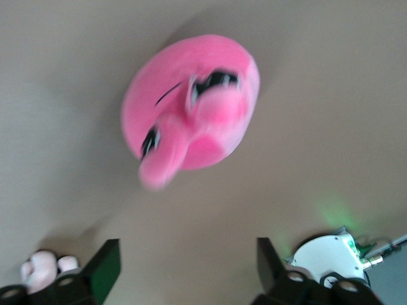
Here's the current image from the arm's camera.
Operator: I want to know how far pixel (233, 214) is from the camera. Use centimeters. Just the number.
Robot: 54.9
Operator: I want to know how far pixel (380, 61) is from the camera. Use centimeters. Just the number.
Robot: 38.7
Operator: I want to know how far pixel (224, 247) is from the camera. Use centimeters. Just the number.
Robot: 61.6
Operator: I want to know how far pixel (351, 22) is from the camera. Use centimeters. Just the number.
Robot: 34.8
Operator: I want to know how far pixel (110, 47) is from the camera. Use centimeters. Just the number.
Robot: 32.7
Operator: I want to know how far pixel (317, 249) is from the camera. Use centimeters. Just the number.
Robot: 61.9
